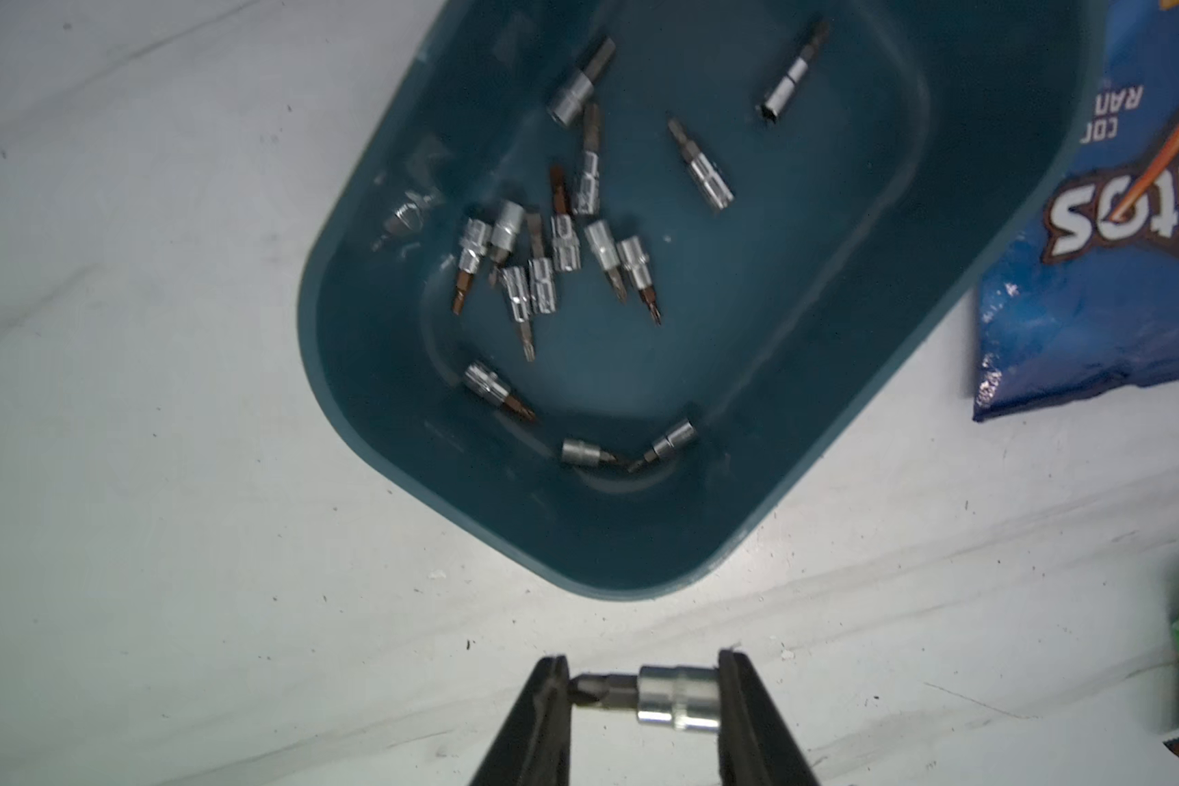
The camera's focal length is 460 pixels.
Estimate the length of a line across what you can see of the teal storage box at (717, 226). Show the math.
True span ≈ 16.9 cm
Opposite edges: (420, 46), (914, 346)
Span in pixels = √((914 - 420)² + (346 - 46)²) = 578 px
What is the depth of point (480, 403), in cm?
21.0
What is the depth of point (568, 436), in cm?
22.0
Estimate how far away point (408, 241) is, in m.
0.184
